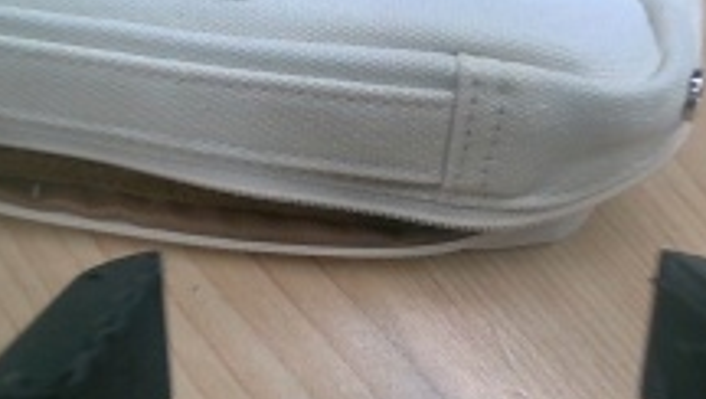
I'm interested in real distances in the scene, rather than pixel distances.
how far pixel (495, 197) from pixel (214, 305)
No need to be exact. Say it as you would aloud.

Seven centimetres

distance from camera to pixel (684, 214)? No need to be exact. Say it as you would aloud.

Seventeen centimetres

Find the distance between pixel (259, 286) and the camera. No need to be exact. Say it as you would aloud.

Sixteen centimetres

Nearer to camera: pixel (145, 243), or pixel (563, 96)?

Pixel (563, 96)

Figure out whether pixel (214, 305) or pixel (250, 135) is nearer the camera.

Pixel (250, 135)

